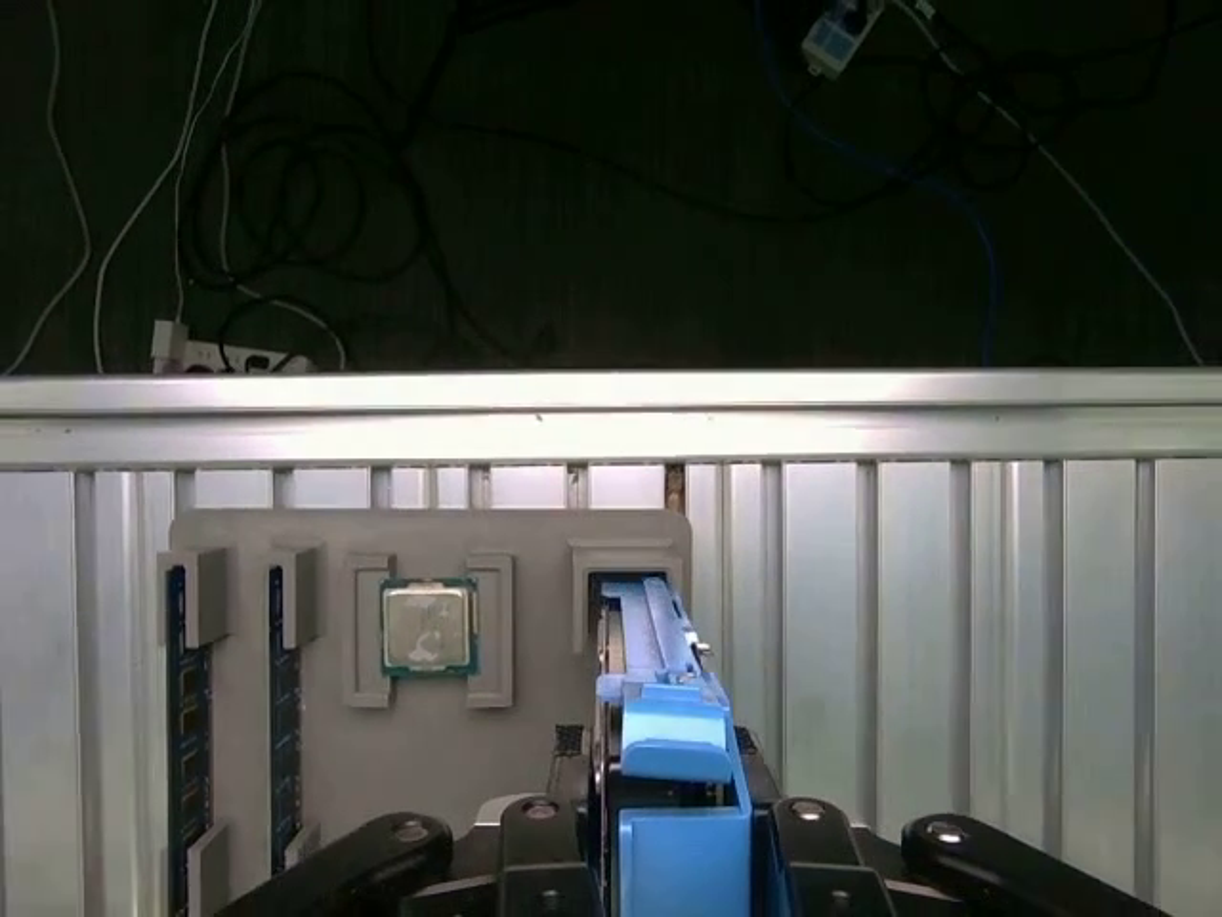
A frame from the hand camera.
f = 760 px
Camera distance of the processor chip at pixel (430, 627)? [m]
I'd estimate 0.287 metres.
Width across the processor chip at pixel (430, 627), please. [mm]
Maybe 36 millimetres.
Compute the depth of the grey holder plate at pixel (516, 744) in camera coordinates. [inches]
It's roughly 11.9 inches from the lens.
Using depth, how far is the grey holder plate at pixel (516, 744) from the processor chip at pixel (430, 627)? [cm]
Roughly 6.0 centimetres in a straight line.
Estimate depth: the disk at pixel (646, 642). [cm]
Approximately 18.9 centimetres.
